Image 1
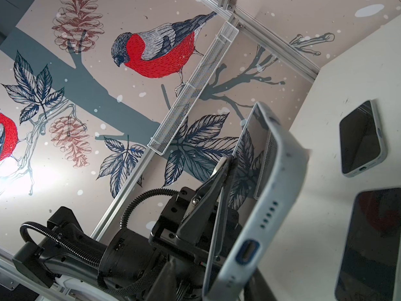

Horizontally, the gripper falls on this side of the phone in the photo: left
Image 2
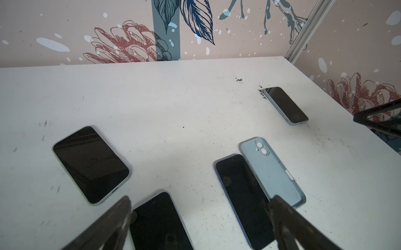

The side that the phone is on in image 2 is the left.
